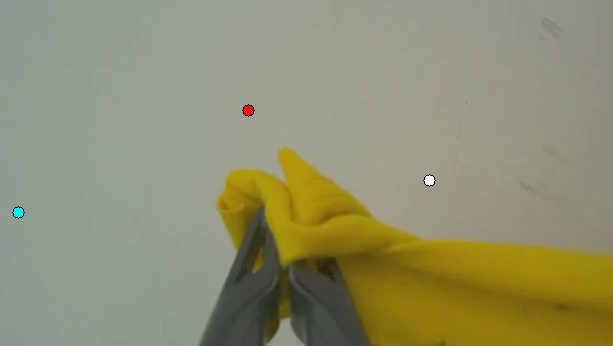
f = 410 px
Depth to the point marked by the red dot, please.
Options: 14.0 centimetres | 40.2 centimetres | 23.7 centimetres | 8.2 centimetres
23.7 centimetres

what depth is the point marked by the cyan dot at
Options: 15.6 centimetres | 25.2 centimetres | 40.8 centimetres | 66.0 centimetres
25.2 centimetres

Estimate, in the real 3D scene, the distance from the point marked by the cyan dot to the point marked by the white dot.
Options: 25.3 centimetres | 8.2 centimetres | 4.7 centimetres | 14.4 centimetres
25.3 centimetres

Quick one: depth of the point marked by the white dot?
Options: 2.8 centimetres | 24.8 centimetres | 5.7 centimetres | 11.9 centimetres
24.8 centimetres

